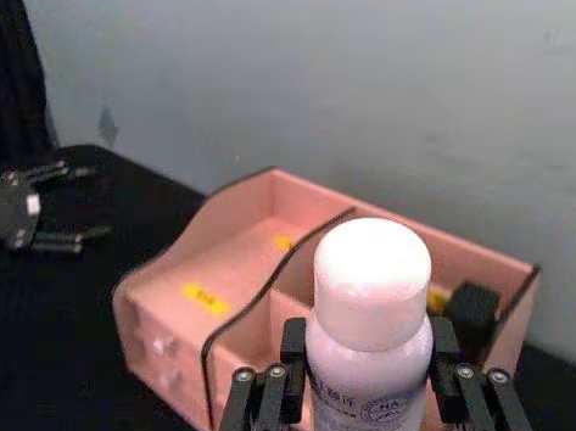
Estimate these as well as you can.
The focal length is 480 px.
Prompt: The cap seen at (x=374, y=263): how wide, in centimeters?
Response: 3 cm or so.

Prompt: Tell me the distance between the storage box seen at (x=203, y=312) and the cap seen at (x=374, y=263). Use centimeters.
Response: Close to 28 cm.

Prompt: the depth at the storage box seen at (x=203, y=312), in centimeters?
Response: That's 37 cm.

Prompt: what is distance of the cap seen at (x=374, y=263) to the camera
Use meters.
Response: I'd estimate 0.13 m.

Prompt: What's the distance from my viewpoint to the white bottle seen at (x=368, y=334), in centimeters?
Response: 13 cm from the camera.

